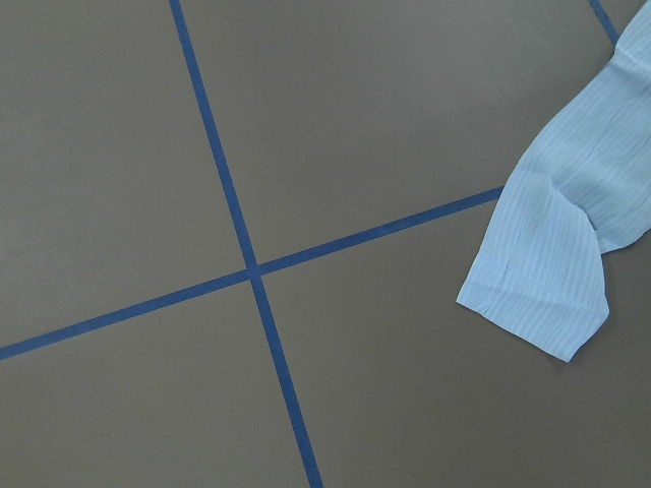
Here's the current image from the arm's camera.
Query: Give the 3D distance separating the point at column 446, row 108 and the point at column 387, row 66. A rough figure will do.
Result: 3 in
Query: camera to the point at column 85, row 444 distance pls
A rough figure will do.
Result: 15 in
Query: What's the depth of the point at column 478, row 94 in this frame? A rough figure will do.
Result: 18 in
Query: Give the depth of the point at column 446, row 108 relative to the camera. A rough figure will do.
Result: 18 in
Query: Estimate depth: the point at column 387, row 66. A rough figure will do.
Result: 18 in
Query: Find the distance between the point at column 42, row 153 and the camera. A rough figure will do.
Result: 18 in
